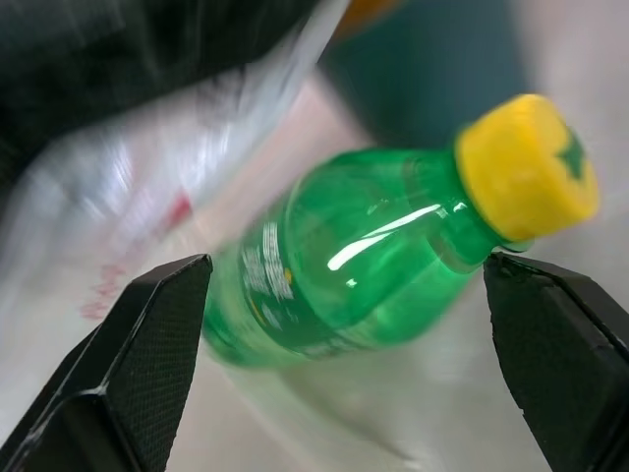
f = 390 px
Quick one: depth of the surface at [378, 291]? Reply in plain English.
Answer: 92 mm, roughly.
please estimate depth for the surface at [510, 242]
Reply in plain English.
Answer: Close to 86 mm.
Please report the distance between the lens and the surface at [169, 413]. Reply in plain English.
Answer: Around 75 mm.
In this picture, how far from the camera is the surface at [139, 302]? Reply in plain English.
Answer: The camera is 69 mm from the surface at [139, 302].
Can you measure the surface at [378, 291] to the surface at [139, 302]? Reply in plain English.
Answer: Straight line: 52 mm.
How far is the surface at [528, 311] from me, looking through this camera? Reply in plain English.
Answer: 79 mm or so.
